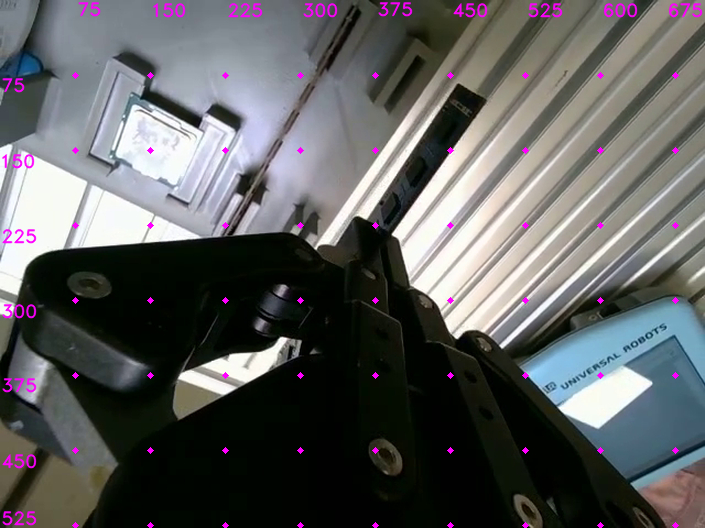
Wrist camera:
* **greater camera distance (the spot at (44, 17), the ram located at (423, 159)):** The spot at (44, 17)
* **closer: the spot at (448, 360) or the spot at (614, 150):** The spot at (448, 360)
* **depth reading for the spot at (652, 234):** 0.292 m
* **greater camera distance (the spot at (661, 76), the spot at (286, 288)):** The spot at (661, 76)
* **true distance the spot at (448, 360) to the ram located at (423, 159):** 0.067 m
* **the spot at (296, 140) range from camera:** 0.238 m
